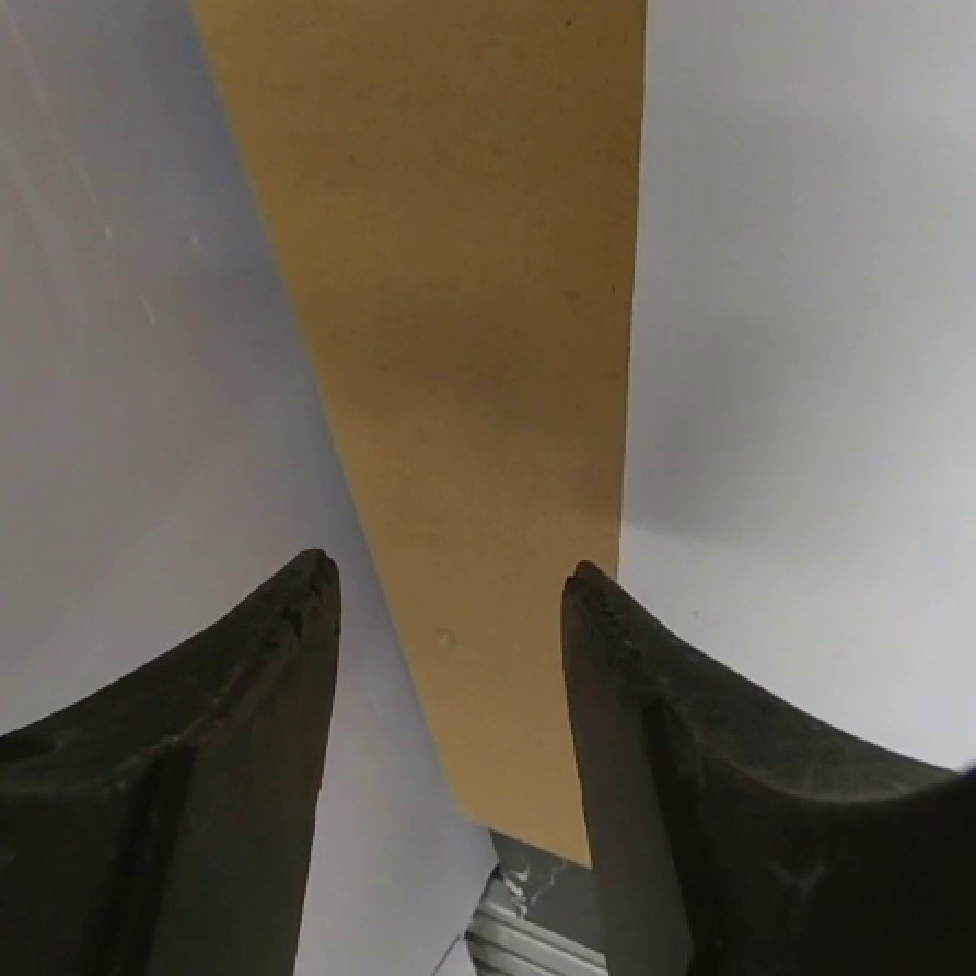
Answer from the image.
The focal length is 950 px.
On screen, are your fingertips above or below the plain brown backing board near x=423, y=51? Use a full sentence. The fingertips appear below the plain brown backing board near x=423, y=51 in the photo.
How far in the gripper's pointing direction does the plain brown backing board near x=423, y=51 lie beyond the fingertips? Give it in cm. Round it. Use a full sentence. Depth-wise, along the approach, the plain brown backing board near x=423, y=51 lies in front of the fingers by 3 centimeters.
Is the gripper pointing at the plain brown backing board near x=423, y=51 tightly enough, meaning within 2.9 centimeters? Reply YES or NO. NO
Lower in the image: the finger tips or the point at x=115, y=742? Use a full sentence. The point at x=115, y=742 is lower in the image.
